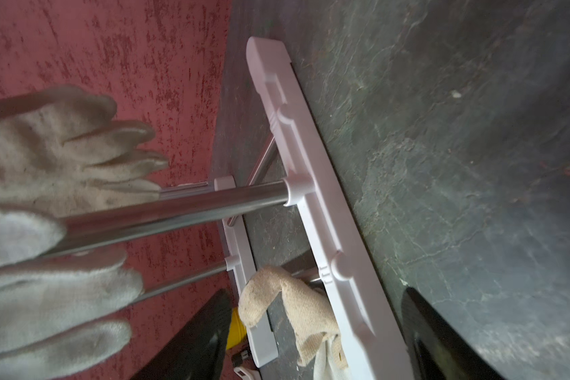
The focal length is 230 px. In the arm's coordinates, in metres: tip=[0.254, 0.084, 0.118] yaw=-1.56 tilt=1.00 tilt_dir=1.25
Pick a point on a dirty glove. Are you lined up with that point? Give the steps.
Dirty glove: at (57, 293)
Spot straight below the gripper: (448, 236)
Gap right in the image ≈ -0.114 m
Gap up in the image ≈ -0.023 m
Image right, in the arm's axes = (cos(yaw), sin(yaw)) = (cos(-1.56), sin(-1.56)) = (0.011, -1.000)
Image up, in the arm's axes = (-sin(yaw), cos(yaw)) = (1.000, 0.011)
Move = gap right * image right + gap up * image up = -0.114 * (0.011, -1.000) + (-0.023) * (1.000, 0.011) = (-0.024, 0.114) m
Goal = tip + move = (0.254, 0.084) + (-0.024, 0.114) = (0.230, 0.198) m
Distance to move = sqrt((-0.024)^2 + 0.114^2) = 0.116 m
Lined up (within 0.02 m)? 0.116 >= 0.02, so no
